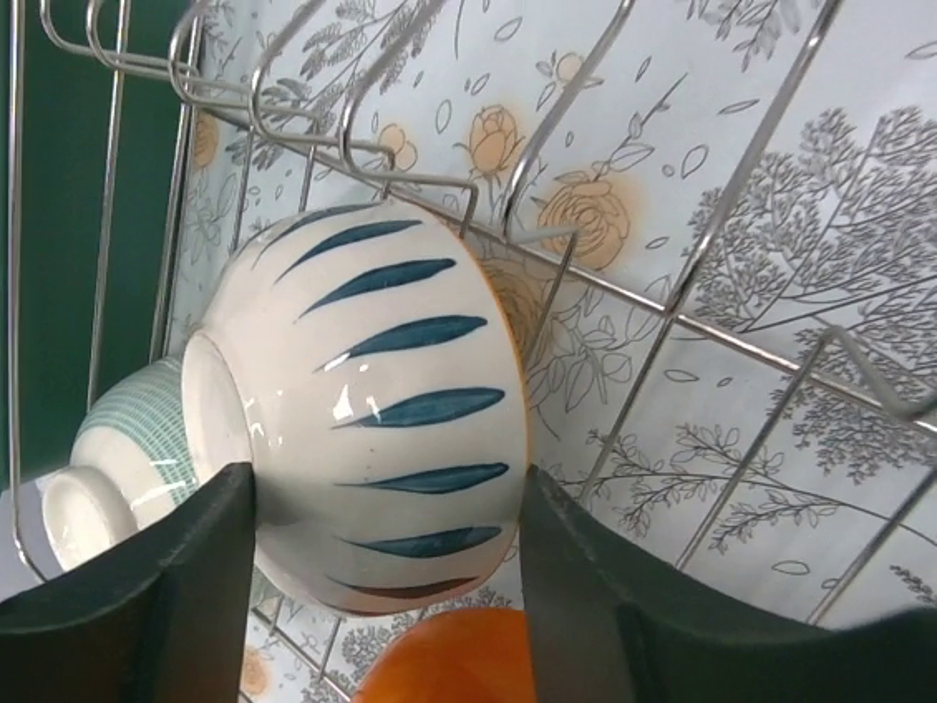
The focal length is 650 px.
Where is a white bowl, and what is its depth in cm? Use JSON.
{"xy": [352, 368], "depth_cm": 12.6}
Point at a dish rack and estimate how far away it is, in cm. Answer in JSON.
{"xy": [242, 106], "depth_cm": 25.5}
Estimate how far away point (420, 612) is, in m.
0.26
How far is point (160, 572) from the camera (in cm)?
8.5
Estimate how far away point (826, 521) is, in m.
0.17
